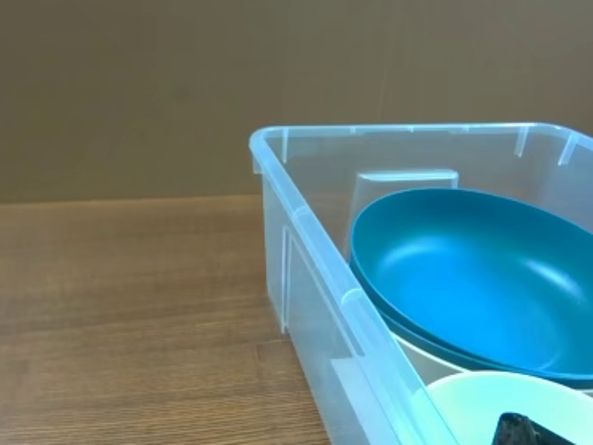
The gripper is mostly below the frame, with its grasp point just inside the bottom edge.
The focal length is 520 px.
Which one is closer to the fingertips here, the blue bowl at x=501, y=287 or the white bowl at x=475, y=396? the white bowl
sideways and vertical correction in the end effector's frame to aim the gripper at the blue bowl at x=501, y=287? right by 20.1 cm, down by 12.9 cm
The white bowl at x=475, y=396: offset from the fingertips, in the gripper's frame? right by 11.7 cm, down by 10.7 cm, forward by 13.2 cm
